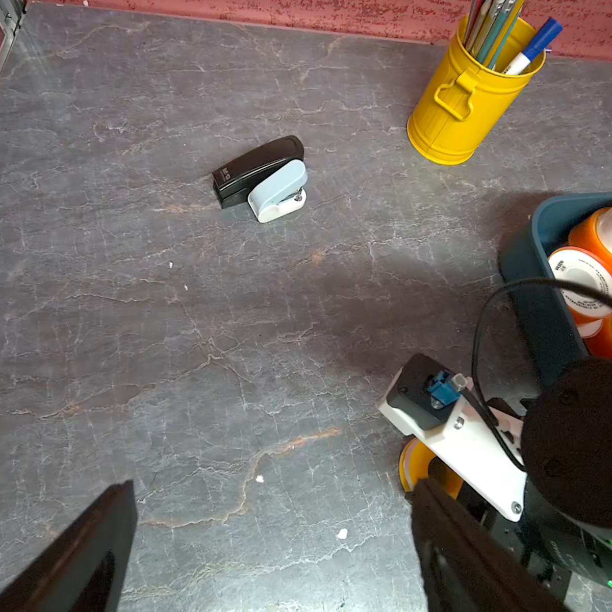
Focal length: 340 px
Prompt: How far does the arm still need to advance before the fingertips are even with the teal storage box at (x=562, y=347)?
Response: 19.6 cm from the fingertips.

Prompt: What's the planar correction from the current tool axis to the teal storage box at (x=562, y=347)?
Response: The gripper should go 26.2 cm right and 8.4 cm down.

